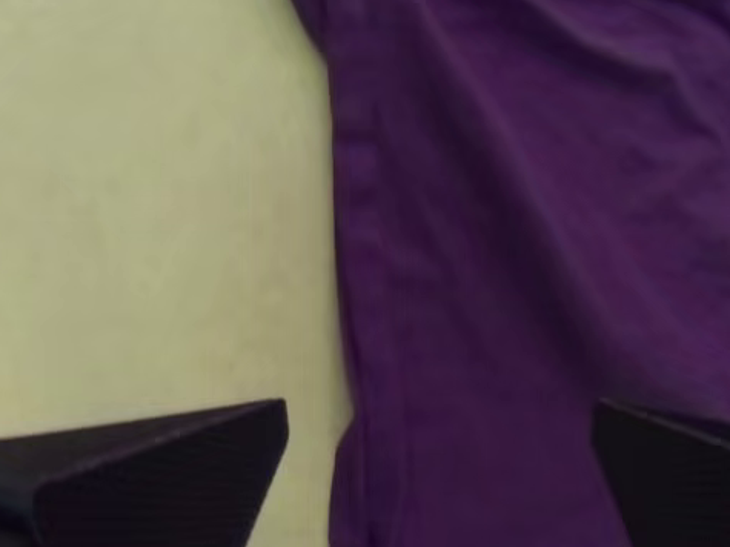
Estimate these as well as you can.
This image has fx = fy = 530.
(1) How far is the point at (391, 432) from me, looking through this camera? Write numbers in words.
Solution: two hundred twenty-five millimetres
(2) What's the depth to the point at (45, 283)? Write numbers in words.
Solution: two hundred fifteen millimetres
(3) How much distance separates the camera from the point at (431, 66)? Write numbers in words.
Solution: two hundred forty-one millimetres
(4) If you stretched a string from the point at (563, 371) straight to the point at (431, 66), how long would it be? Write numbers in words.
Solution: one hundred sixty-one millimetres
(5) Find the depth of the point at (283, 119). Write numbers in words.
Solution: two hundred forty-four millimetres
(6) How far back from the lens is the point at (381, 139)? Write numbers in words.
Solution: two hundred thirty-eight millimetres
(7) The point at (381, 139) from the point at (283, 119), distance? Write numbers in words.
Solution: forty-nine millimetres
